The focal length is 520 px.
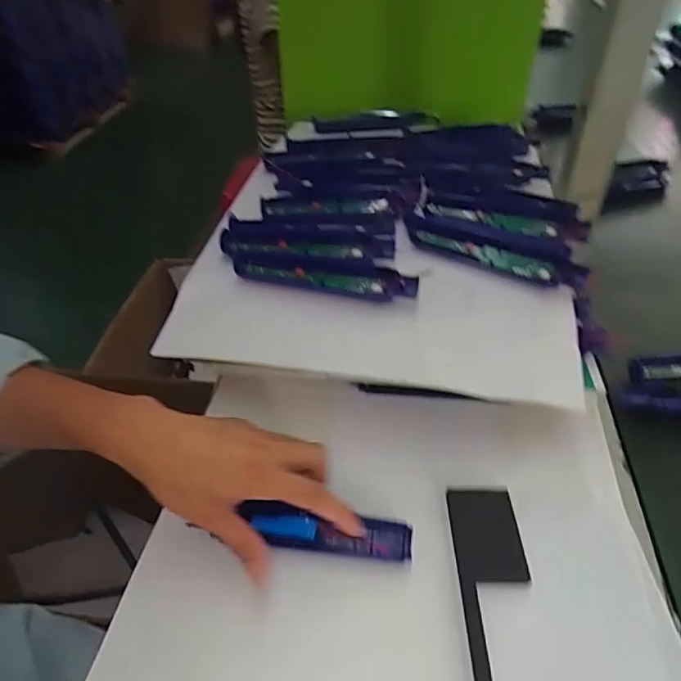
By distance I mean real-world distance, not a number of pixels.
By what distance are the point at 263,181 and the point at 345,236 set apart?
0.21 meters

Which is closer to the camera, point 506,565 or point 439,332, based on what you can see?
point 506,565

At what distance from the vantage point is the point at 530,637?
0.36 metres

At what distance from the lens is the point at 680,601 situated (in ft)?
1.79

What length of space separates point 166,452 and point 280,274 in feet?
0.71

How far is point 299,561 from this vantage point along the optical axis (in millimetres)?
386

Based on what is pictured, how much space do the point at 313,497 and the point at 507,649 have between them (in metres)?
0.17

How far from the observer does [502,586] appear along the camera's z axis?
1.222 ft

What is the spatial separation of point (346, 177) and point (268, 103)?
2.650ft

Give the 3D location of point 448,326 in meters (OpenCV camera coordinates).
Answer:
(0.097, -0.013, 0.467)

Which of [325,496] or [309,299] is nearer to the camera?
[325,496]

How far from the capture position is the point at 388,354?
48.2 cm

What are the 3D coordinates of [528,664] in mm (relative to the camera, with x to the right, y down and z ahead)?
(128, 221, 352)

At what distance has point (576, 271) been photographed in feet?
1.59

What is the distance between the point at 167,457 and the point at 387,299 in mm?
232

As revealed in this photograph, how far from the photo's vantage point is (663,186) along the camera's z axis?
0.83 m

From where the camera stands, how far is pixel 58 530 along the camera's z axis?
1101 millimetres

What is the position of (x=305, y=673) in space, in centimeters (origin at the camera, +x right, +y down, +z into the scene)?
(-2.5, 23.5, 36.5)

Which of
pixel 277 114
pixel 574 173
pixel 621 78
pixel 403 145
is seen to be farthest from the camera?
pixel 277 114

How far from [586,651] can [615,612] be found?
0.03m

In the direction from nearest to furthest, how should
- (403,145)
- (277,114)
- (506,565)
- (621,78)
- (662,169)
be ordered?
(506,565) → (621,78) → (403,145) → (662,169) → (277,114)

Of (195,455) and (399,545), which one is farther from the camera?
(399,545)

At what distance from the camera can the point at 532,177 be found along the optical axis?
623mm
